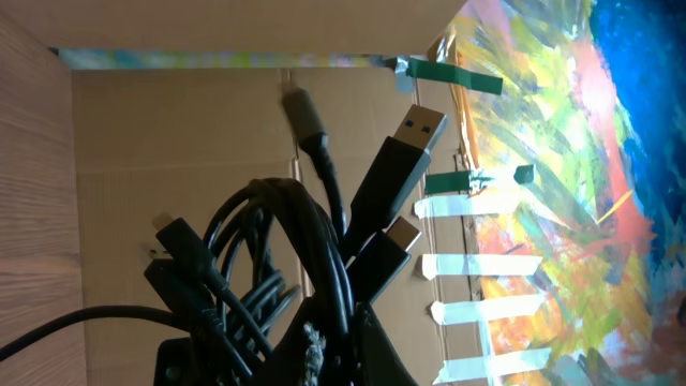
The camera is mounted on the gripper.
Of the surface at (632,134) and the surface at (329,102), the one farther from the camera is the surface at (632,134).
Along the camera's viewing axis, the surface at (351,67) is 81.6 cm out.
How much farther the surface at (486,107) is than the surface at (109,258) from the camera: 18.6 cm.
